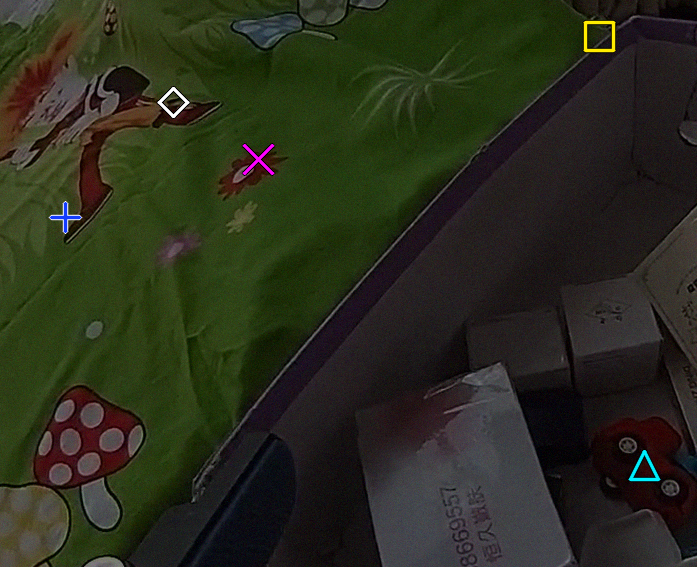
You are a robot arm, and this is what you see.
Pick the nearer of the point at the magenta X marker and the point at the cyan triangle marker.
The point at the cyan triangle marker.

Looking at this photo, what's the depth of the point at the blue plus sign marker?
14.2 inches.

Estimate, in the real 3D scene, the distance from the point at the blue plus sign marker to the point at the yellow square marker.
12.5 inches.

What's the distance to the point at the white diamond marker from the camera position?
15.6 inches.

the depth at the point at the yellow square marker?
12.2 inches.

